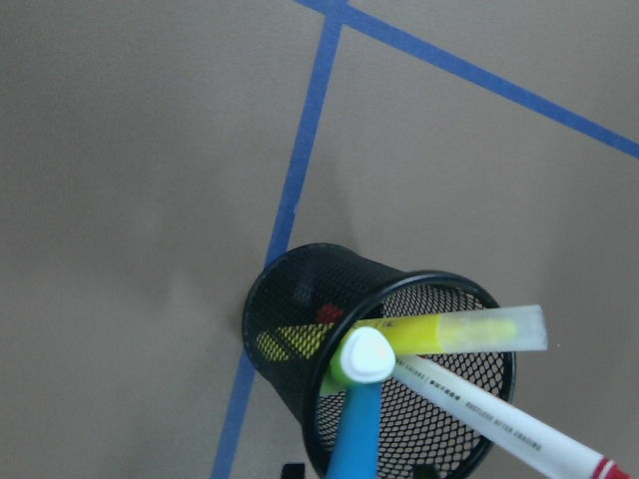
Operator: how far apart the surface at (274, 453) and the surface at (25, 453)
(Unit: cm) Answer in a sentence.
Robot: The surface at (274, 453) and the surface at (25, 453) sit about 11.9 centimetres from each other.
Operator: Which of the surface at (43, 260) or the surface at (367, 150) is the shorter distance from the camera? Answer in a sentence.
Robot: Between the surface at (367, 150) and the surface at (43, 260), the nearer to the camera turns out to be the surface at (43, 260).
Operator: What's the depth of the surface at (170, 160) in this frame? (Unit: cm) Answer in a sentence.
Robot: Looking through the camera, the surface at (170, 160) is about 21.2 centimetres away.
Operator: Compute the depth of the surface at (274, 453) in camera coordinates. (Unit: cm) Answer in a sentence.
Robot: From the viewpoint of this photo, the surface at (274, 453) is 25.2 centimetres away.
